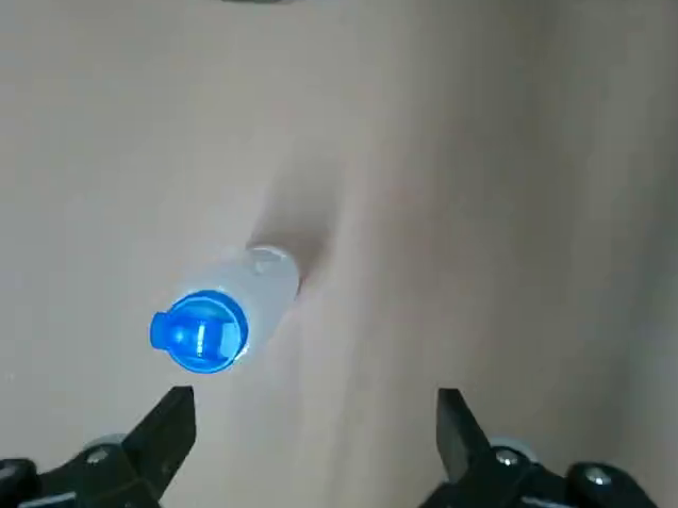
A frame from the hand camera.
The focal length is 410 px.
1. Find the distance between the blue cap at (197,330) and the spot at pixel (279,249). No need to be exact.
Close to 246mm.
2. the depth at the spot at pixel (249,213)? No need to be exact.
That's 531mm.
3. how far apart the spot at pixel (381,99) and the spot at pixel (234,298)
No need to be exact.
Estimated: 329mm.
4. Which of the blue cap at (197,330) and the spot at pixel (424,491) is at the greater distance from the camera?
The spot at pixel (424,491) is deeper.
5. Quick sanity check: the spot at pixel (279,249) more than 900mm out from the camera?
No
6. Estimate the distance from the camera to the spot at pixel (234,298). No need to be exact.
Around 315mm.
7. Tell me the distance between the camera and the spot at pixel (381,99). No need to be exact.
It's about 515mm away.
